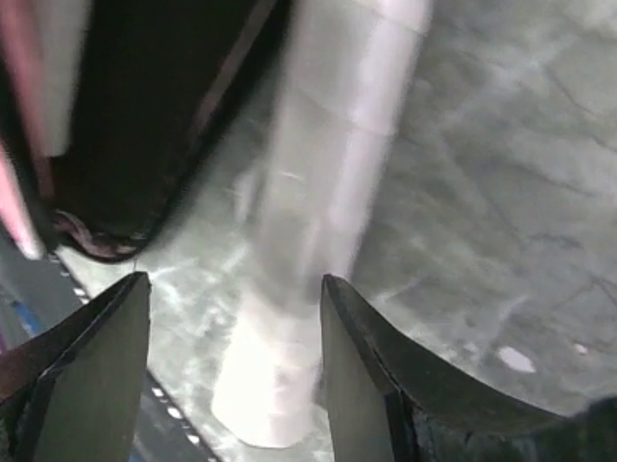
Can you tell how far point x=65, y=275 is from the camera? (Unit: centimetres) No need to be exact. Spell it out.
twenty-nine centimetres
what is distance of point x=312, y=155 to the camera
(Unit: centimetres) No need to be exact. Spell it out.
fourteen centimetres
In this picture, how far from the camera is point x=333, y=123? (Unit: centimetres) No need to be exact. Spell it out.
thirteen centimetres
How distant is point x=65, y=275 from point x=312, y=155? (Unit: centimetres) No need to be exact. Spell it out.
twenty centimetres
